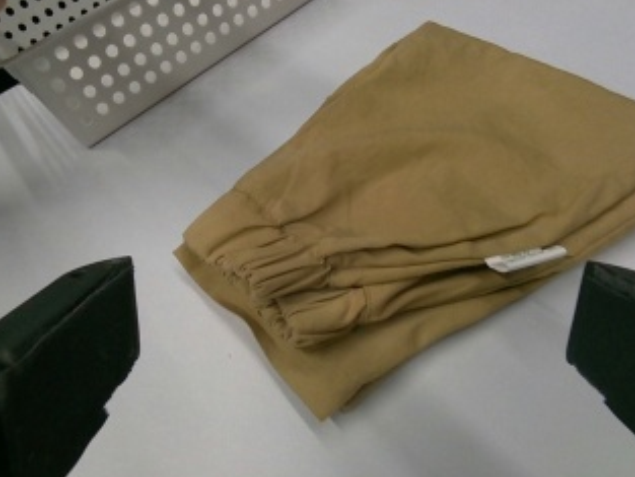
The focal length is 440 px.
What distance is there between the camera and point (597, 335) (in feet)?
0.258

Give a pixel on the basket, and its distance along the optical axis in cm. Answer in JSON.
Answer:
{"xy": [130, 55], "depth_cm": 32.3}

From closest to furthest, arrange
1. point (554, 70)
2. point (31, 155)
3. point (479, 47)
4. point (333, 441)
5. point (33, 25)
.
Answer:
point (333, 441), point (554, 70), point (479, 47), point (31, 155), point (33, 25)

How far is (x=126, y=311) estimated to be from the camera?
81mm

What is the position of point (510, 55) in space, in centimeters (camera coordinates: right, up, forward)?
(11.4, 10.8, 26.2)

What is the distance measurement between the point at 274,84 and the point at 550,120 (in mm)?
198

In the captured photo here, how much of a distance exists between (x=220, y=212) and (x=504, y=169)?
5.60 inches

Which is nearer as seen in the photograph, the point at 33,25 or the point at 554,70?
the point at 554,70

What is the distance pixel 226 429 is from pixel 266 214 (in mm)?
101

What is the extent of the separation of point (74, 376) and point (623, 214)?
21.6cm

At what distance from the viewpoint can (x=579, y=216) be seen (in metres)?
0.192

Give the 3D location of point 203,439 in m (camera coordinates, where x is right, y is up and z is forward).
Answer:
(-0.050, -0.089, 0.193)

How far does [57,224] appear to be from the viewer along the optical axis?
301 millimetres

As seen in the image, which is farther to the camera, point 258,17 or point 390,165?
point 258,17

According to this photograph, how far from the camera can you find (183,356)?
219 millimetres

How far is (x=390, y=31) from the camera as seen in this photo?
0.345 meters

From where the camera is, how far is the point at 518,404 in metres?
0.173

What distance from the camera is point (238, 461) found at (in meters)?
0.184

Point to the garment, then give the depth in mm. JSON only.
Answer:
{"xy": [445, 197], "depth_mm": 210}
